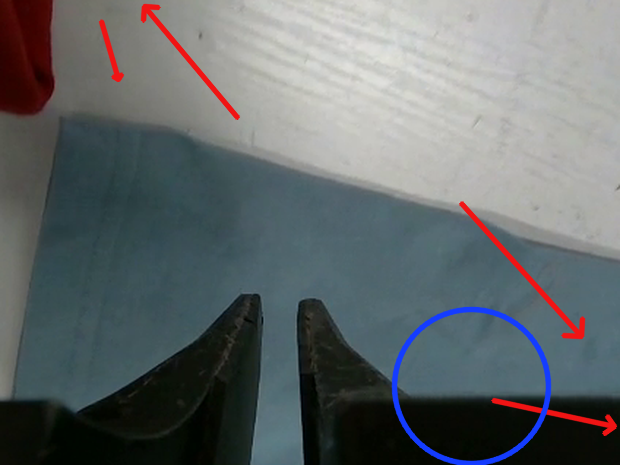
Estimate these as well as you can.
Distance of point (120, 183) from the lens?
Approx. 183 mm

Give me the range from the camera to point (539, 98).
Approx. 200 mm

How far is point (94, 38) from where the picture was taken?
Approx. 167 mm

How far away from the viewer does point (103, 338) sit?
Approx. 199 mm

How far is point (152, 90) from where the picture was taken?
Approx. 175 mm

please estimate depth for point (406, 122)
Approx. 194 mm

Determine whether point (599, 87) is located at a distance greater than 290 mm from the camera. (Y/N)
N

